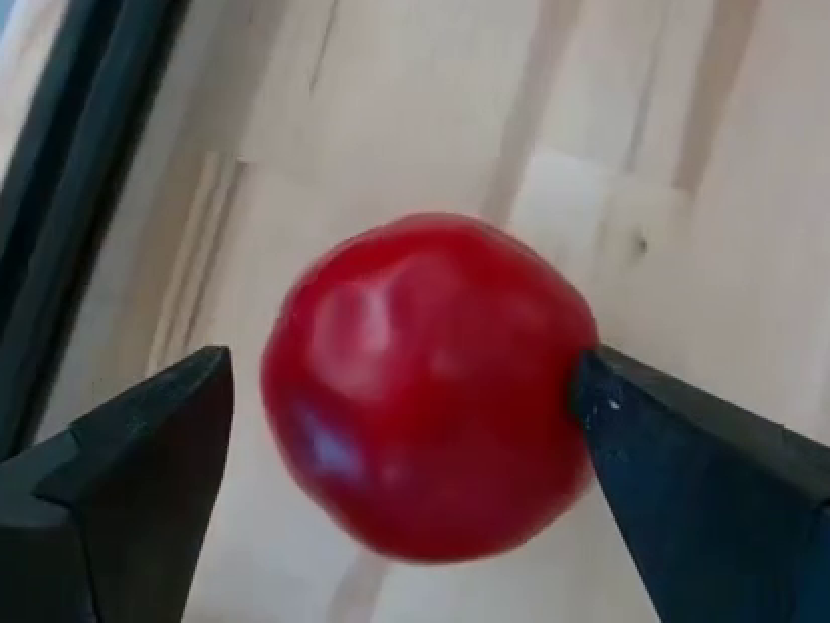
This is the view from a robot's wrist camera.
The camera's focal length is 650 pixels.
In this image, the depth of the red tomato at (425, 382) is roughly 10.4 cm.
